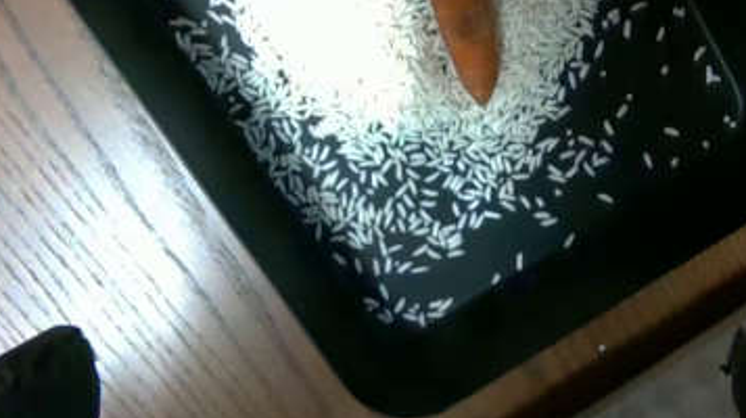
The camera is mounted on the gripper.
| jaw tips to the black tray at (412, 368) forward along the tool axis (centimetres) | 11 |
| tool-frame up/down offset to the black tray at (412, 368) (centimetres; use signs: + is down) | 12 |
